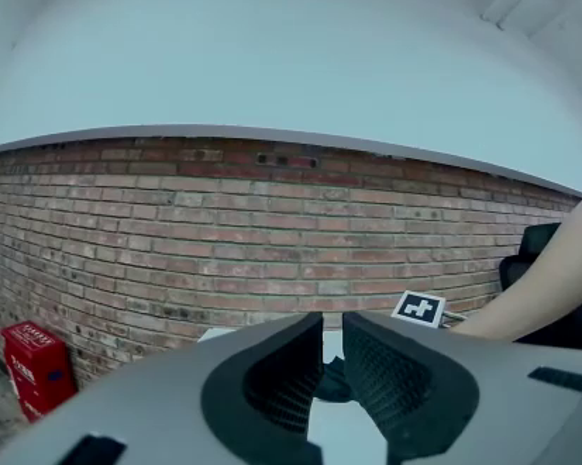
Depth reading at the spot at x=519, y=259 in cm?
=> 62.9 cm
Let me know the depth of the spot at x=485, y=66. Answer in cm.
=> 69.0 cm
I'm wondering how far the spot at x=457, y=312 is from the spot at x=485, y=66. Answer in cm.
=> 137.4 cm
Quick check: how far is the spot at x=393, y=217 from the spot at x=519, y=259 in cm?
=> 65.0 cm
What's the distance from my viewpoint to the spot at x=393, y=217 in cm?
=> 76.4 cm
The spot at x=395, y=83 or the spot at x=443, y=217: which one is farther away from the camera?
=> the spot at x=443, y=217
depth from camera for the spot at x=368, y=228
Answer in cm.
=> 76.0 cm
